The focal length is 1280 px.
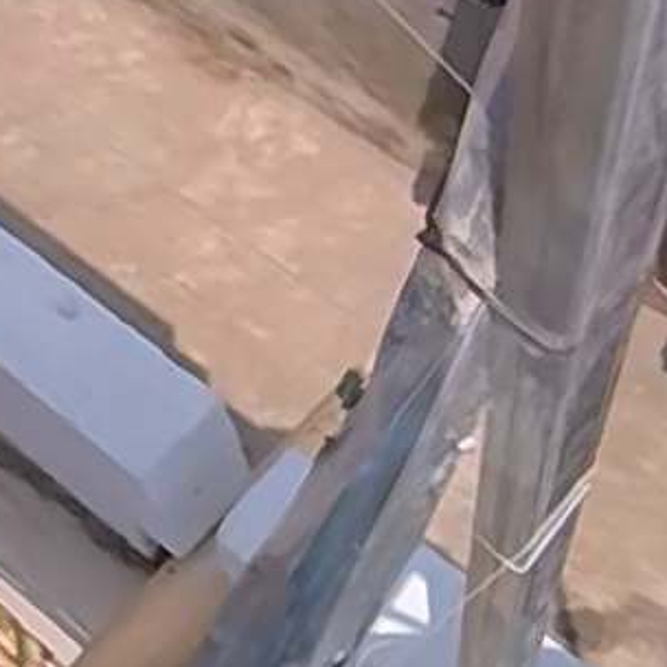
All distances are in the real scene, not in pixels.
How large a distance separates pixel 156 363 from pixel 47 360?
0.068m

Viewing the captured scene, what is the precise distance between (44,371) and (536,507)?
58.3cm

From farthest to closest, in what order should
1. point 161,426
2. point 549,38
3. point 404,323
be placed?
point 161,426 > point 404,323 > point 549,38

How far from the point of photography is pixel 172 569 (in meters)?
0.921

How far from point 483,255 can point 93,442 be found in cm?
61.3

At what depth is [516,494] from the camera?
0.290 meters

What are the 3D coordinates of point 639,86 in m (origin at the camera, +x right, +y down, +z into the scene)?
(0.041, -0.033, 0.170)

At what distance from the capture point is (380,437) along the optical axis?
9.91 inches

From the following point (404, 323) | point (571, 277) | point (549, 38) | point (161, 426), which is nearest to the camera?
point (549, 38)

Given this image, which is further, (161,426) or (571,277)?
(161,426)

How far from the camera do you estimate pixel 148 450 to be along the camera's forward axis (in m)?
0.802

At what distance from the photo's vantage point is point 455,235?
22.9cm

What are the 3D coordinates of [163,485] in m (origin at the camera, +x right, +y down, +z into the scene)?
(-0.104, 0.094, 0.800)

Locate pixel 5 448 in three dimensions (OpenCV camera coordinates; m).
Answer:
(-0.262, 0.093, 1.049)

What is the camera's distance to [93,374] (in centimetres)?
82.5

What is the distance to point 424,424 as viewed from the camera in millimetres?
244

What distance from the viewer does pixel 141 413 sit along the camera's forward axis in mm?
812

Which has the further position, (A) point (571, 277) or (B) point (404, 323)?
(B) point (404, 323)

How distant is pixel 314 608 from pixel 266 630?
0.014 m

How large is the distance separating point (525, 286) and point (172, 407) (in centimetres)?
61.7

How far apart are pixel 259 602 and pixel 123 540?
2.371ft

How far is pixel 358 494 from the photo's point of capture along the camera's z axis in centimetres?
25.8
